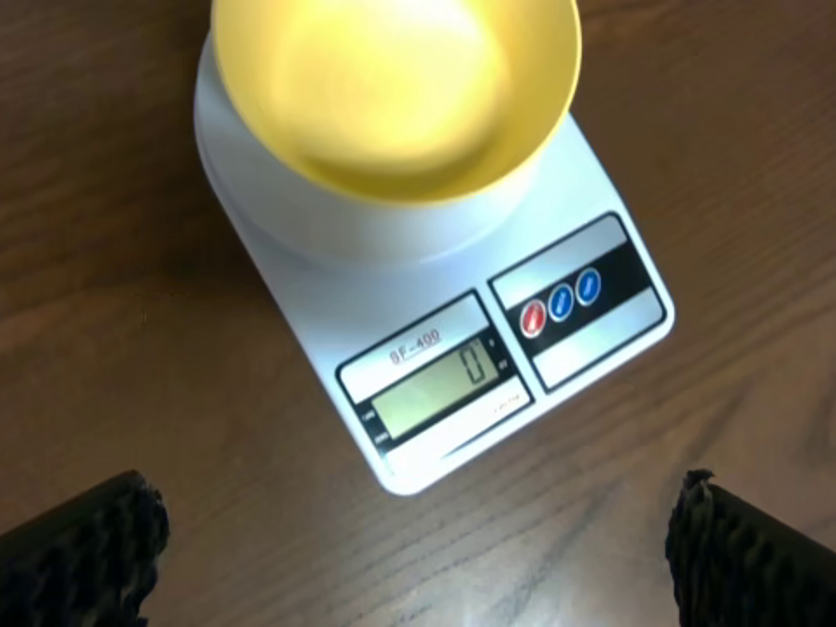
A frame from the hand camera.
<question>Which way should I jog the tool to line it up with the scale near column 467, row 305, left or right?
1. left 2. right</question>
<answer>2.</answer>
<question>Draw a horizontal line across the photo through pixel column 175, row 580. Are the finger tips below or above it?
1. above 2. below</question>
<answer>1.</answer>
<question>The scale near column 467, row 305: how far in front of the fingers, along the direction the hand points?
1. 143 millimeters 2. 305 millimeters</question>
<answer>1.</answer>
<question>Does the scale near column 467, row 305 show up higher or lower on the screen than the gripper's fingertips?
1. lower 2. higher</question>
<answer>2.</answer>
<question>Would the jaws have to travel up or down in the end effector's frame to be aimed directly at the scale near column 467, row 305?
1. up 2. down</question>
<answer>2.</answer>
